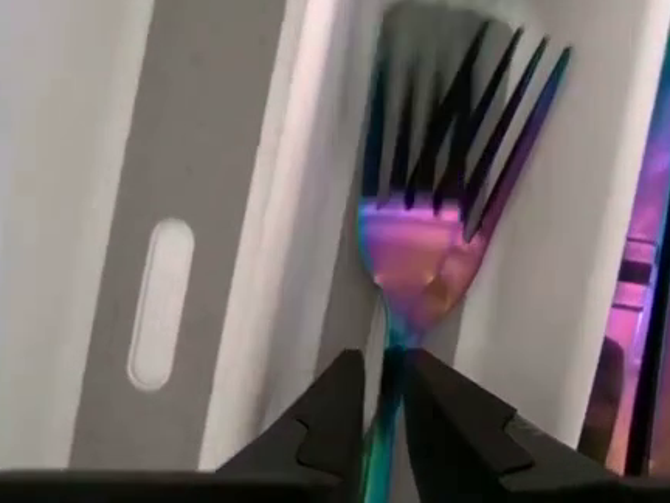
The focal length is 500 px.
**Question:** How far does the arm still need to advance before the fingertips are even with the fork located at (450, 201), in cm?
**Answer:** 0.5 cm

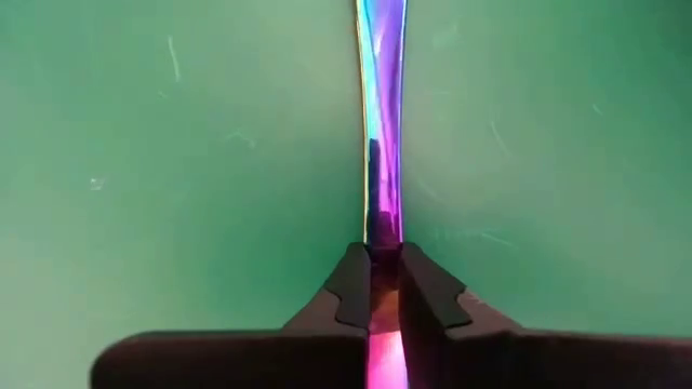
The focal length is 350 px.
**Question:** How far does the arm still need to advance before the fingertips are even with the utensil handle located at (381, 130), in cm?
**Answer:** 0.8 cm

